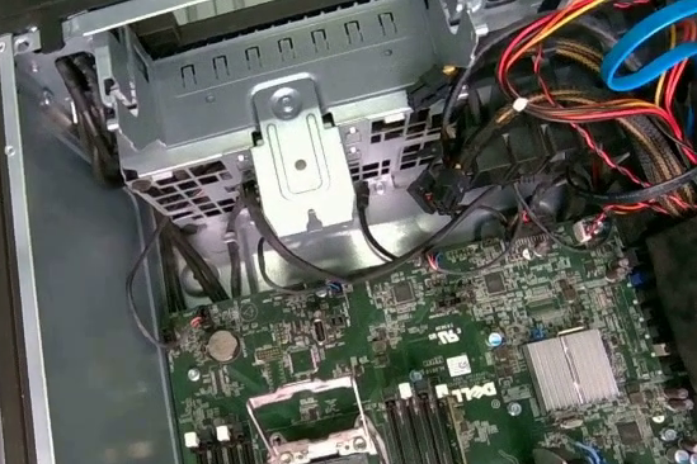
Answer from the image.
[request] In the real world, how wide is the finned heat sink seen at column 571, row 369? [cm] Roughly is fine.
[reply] That'd be about 5 centimetres.
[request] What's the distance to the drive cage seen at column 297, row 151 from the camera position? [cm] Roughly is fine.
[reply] Close to 26 centimetres.
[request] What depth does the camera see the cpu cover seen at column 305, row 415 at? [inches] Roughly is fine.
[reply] It's 13 inches away.
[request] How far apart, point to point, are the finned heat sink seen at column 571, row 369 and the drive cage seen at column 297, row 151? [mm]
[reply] Looks like 207 millimetres.
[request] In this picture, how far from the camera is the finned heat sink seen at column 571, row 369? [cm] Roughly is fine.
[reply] 30 centimetres or so.
